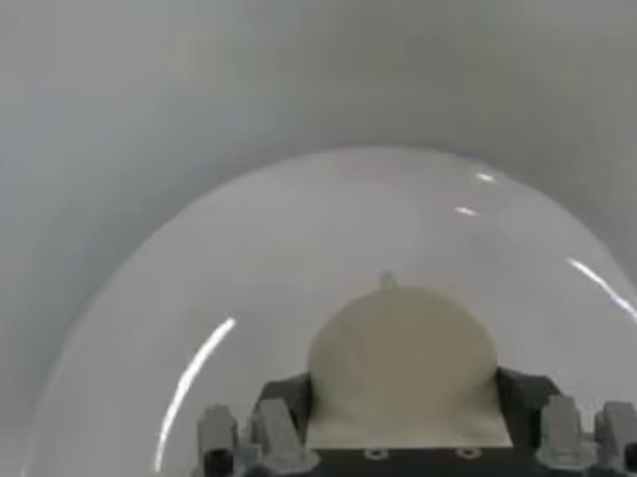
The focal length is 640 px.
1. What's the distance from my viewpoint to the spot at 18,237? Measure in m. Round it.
0.29 m.
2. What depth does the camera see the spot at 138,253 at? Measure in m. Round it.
0.28 m.
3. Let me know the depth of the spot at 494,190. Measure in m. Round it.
0.31 m.
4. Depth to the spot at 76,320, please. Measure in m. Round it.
0.29 m.
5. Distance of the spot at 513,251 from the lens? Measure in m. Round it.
0.31 m.
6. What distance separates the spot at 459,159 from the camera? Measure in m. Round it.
0.32 m.
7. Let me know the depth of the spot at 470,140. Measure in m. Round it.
0.32 m.
